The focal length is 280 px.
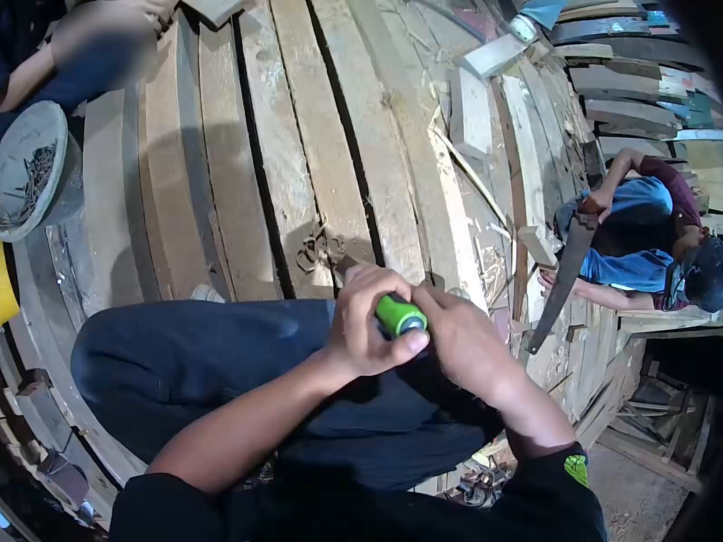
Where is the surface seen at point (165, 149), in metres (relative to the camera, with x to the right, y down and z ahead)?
(-0.325, -0.212, 0.351)

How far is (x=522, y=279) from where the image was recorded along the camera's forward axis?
0.710 metres

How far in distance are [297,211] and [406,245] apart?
19.9 cm

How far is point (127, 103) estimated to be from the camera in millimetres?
335

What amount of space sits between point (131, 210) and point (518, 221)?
937 mm

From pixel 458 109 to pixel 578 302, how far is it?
87.2cm

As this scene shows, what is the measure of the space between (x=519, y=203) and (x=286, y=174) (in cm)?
63.4

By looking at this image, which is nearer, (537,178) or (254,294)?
(254,294)

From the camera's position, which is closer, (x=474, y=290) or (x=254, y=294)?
(x=254, y=294)

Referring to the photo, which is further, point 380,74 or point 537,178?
point 537,178

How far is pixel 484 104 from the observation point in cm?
60.1

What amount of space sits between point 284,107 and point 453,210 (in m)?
0.426

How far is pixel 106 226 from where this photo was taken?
34.5 cm

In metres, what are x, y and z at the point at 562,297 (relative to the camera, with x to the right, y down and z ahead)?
(0.513, 0.063, 0.567)

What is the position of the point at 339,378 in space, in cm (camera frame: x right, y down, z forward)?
(-2.0, 10.7, 26.3)

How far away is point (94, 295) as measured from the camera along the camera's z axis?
42.2 centimetres

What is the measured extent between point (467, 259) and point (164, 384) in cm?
64.3

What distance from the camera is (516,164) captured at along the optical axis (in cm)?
66.5

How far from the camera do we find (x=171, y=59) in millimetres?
312

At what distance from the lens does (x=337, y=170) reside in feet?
1.450

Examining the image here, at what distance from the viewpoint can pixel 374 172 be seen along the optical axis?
0.460m
